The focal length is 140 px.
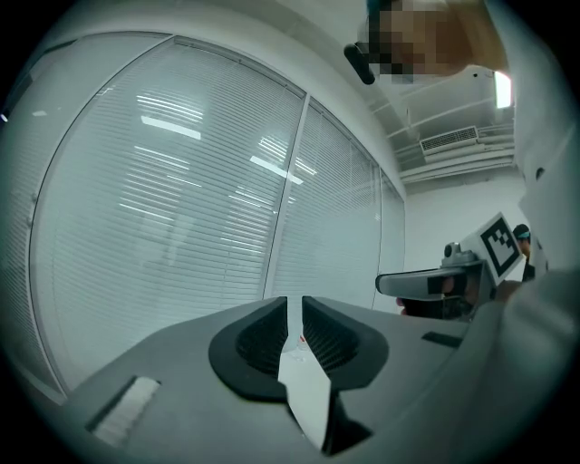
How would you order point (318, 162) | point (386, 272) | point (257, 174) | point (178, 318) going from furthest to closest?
point (386, 272) > point (318, 162) > point (257, 174) > point (178, 318)

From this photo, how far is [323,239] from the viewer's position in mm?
761

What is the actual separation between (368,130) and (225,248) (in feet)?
6.44

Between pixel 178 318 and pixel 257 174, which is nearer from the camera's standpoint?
pixel 178 318

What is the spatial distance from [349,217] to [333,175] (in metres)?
0.31

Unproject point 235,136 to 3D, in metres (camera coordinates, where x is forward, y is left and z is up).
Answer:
(0.501, 0.240, 0.416)

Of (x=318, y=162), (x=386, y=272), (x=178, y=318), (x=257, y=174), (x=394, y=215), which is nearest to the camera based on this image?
(x=178, y=318)

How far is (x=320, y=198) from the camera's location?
0.76 metres

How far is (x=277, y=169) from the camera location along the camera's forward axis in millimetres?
616

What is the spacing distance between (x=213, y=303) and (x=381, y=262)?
1369 millimetres

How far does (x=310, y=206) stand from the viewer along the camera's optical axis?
28.20 inches

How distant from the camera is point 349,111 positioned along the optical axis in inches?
43.96

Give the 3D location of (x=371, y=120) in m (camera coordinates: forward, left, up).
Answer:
(1.443, -1.133, 1.561)

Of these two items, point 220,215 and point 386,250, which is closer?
point 220,215

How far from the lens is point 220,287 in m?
0.46

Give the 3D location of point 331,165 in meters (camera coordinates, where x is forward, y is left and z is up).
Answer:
(0.851, -0.276, 0.450)

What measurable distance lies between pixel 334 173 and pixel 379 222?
28.48 inches

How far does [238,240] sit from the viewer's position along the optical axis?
51.0 centimetres

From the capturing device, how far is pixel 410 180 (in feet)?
5.90

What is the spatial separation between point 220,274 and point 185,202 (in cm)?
28.8

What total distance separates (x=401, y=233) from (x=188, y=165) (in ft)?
7.67

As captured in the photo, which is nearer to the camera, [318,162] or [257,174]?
[257,174]

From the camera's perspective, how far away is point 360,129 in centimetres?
118.4
